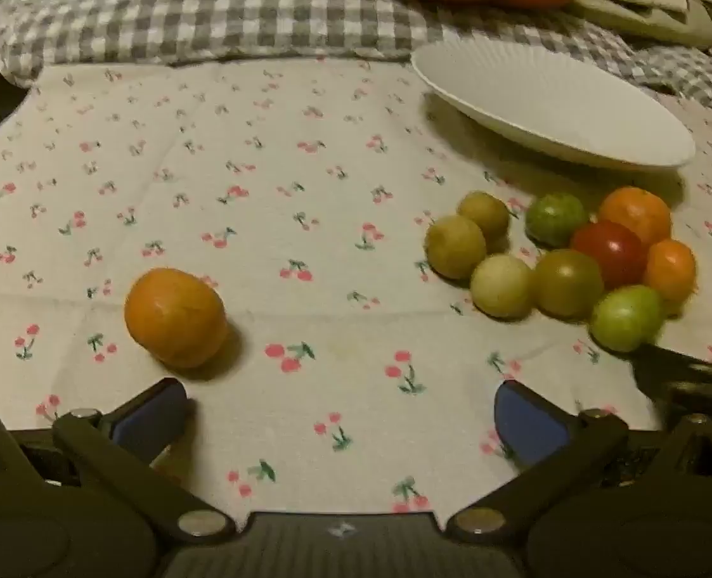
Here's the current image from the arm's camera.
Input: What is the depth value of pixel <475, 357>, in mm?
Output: 169 mm
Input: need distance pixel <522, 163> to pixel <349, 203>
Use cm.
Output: 12.5 cm
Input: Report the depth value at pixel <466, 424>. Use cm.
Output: 14.9 cm
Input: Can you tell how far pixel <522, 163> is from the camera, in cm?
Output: 28.2 cm
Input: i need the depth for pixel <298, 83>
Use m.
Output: 0.347 m
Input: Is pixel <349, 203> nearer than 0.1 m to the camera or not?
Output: no
